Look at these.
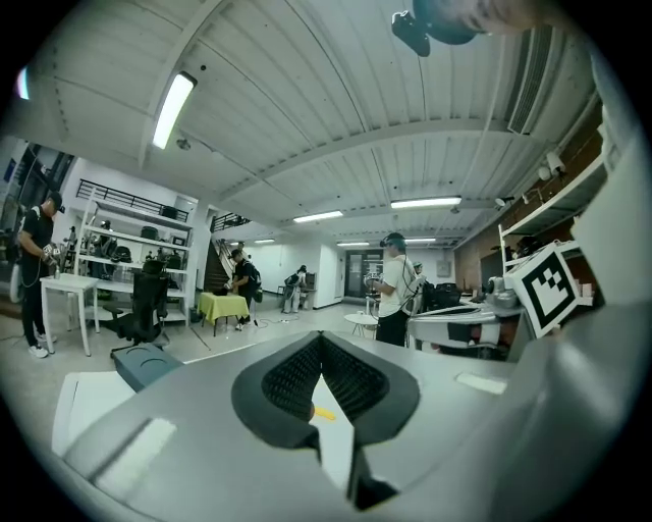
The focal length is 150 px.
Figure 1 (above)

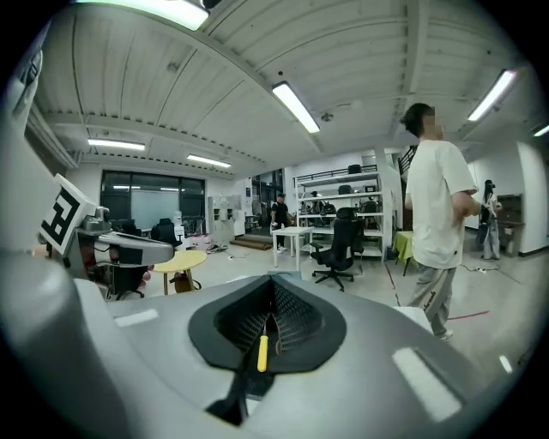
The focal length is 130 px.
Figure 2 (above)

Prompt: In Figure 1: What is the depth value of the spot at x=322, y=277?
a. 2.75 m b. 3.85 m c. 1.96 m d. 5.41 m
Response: d

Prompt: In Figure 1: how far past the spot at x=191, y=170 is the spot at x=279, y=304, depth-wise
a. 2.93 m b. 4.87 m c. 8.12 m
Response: a

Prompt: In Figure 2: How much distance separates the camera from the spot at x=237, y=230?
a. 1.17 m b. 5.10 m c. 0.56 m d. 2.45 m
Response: b

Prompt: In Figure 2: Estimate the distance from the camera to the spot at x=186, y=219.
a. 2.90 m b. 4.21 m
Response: b

